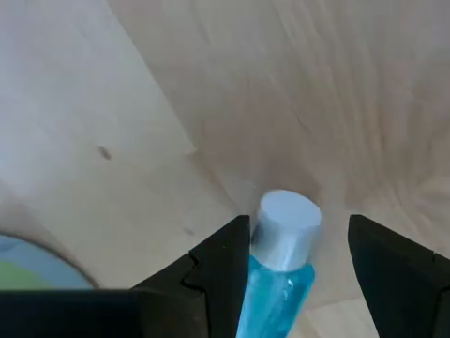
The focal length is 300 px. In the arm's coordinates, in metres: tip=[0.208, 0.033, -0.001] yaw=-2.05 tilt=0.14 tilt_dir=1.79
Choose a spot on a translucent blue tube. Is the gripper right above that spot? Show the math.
Translucent blue tube: pixel (278, 268)
Spot straight below the gripper: (298, 220)
Gap right in the image ≈ -0.007 m
Gap up in the image ≈ -0.021 m
Image right, in the arm's axes = (cos(yaw), sin(yaw)) = (cos(-2.05), sin(-2.05)) = (-0.461, -0.887)
Image up, in the arm's axes = (-sin(yaw), cos(yaw)) = (0.887, -0.461)
Move = gap right · image right + gap up · image up = -0.007 · (-0.461, -0.887) + (-0.021) · (0.887, -0.461) = (-0.015, 0.016) m
Target = tip + move = (0.208, 0.033) + (-0.015, 0.016) = (0.193, 0.049) m
Length of the move = √((-0.015)² + 0.016²) = 0.022 m
Lined up (within 0.02 m)? 0.022 ≥ 0.02, so no
